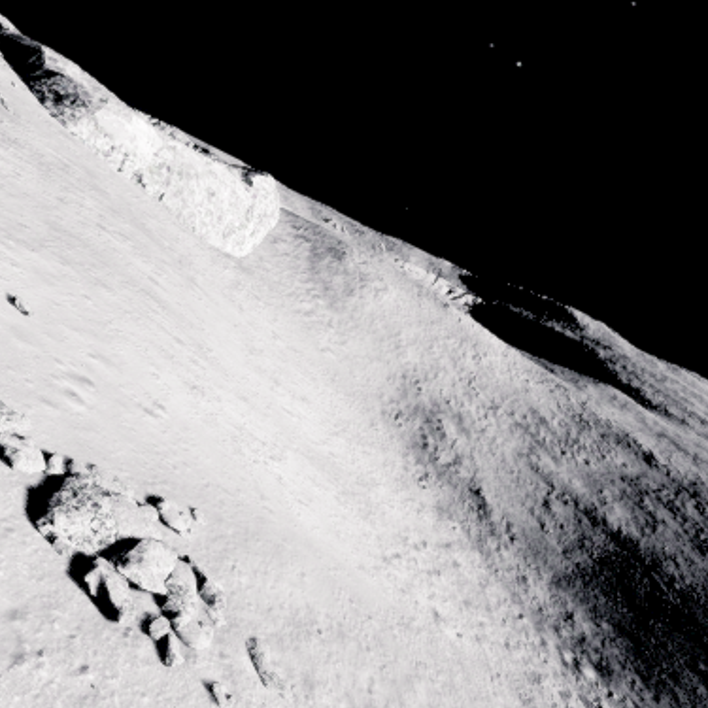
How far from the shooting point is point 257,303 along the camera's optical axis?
5008 cm

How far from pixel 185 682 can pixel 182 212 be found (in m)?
42.1

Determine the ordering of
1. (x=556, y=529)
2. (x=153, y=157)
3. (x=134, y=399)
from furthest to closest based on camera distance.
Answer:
(x=556, y=529)
(x=153, y=157)
(x=134, y=399)

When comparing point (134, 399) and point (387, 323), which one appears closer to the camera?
point (134, 399)

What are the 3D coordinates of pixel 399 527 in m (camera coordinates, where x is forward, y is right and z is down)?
(34.88, 2.74, 9.51)

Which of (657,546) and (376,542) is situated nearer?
(376,542)

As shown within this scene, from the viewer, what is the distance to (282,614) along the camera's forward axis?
636 inches

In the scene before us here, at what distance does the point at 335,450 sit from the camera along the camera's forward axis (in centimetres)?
3724

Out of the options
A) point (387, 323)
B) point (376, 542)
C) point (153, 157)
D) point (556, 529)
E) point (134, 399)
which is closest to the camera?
point (134, 399)

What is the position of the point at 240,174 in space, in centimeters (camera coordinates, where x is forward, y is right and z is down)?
(5287, -966, -1582)

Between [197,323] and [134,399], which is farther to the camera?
[197,323]

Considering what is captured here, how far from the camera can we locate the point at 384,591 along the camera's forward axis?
2474cm

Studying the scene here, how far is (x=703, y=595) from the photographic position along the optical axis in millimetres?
48020

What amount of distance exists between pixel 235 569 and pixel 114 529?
4.32 m

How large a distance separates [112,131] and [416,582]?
3458cm

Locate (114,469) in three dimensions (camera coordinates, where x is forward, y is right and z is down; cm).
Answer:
(1506, -539, 254)

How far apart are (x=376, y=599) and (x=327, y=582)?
11.8 ft

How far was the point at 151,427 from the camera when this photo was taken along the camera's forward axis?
18.3 m

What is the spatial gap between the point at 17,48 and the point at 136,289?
2811 centimetres

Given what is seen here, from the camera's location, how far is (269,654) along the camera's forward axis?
14.0 meters

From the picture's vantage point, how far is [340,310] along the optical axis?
64620 millimetres

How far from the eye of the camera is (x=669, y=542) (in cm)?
5544

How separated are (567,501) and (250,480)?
4302 cm
